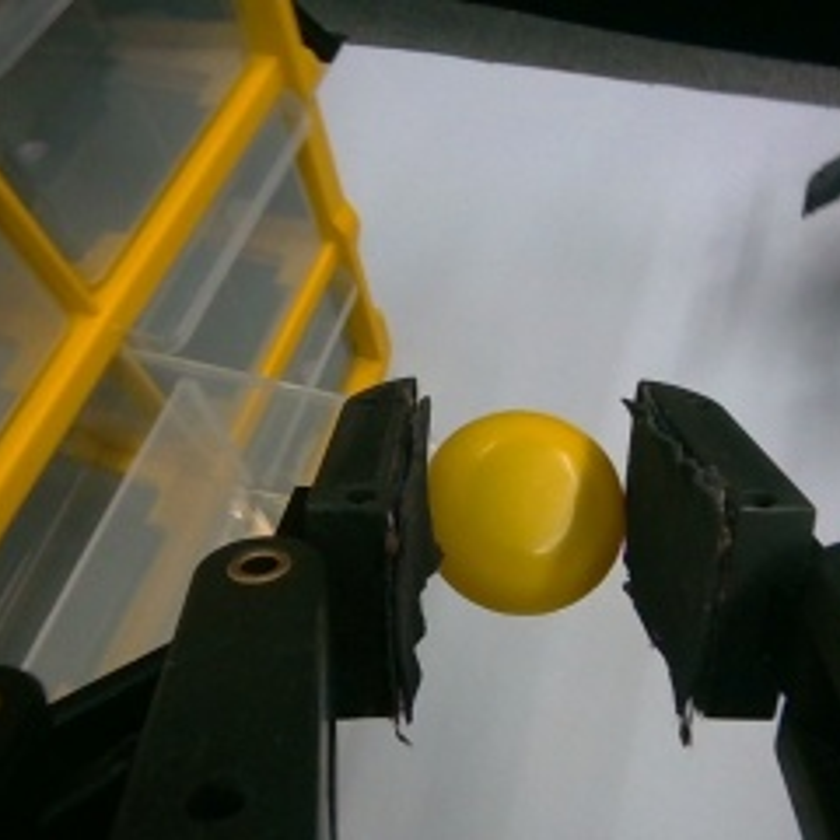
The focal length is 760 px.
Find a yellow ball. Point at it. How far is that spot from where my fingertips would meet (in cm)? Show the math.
Where the fingertips would meet: pixel (519, 471), depth ≈ 11.4 cm
Yellow ball: pixel (523, 481), depth ≈ 9.0 cm
Ahead = object depth - fingertip depth = 9.0 - 11.4 = -2.4 cm
Right of the fingertips ≈ -0.2 cm
Down from the fingertips ≈ 0.0 cm
Distance = sqrt(ahead^2 + right^2 + down^2) = sqrt((-2.4)^2 + (-0.2)^2 + 0.0^2) = 2.4 cm
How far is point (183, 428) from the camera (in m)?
0.229
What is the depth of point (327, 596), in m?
0.067
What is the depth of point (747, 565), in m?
0.071
